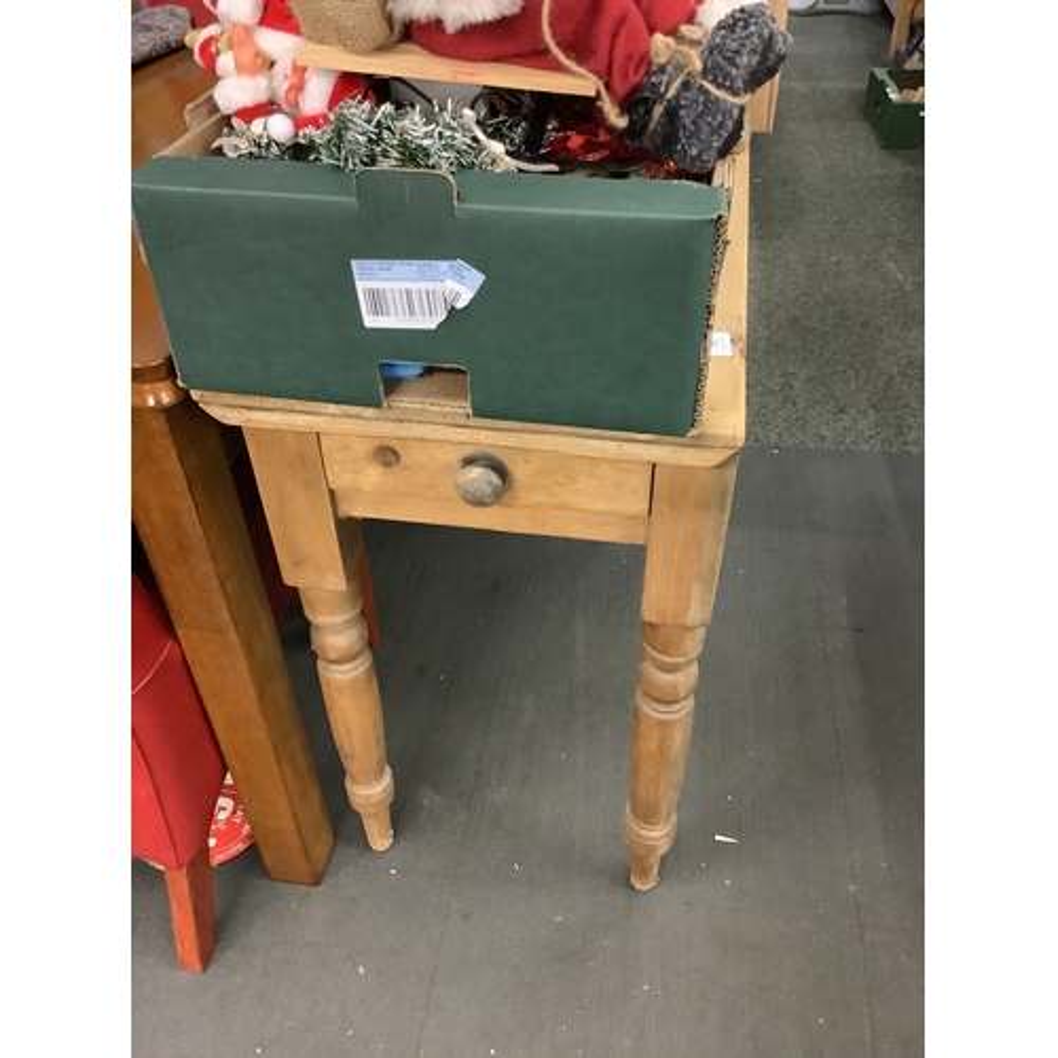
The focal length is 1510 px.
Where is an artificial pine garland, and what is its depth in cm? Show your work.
Position in the image: (373, 140)
Edges: (216, 140), (517, 136)
Span in the image = sqrt((517 - 216)^2 + (140 - 136)^2) = 301 px
Real span ≈ 26.6 cm
Distance from the camera = focal length * real span / span in the image = 1510 * 26.6 / 301 = 133.4 cm
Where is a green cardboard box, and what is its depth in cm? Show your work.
Position in the image: (422, 250)
Edges: (147, 259), (709, 314)
Span in the image = sqrt((709 - 147)^2 + (314 - 259)^2) = 565 px
Real span ≈ 49.7 cm
Distance from the camera = focal length * real span / span in the image = 1510 * 49.7 / 565 = 132.8 cm
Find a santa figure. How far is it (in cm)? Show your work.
Position in the image: (309, 96)
Edges: (265, 123), (365, 77)
Span in the image = sqrt((365 - 265)^2 + (123 - 77)^2) = 110 px
Real span ≈ 10.4 cm
Distance from the camera = focal length * real span / span in the image = 1510 * 10.4 / 110 = 142.8 cm
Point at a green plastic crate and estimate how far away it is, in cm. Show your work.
Position in the image: (896, 106)
Edges: (887, 70), (904, 147)
Span in the image = sqrt((904 - 887)^2 + (147 - 70)^2) = 79 px
Real span ≈ 20.1 cm
Distance from the camera = focal length * real span / span in the image = 1510 * 20.1 / 79 = 384.2 cm
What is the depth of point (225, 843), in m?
1.976
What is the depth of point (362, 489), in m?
1.541
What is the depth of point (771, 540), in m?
2.482
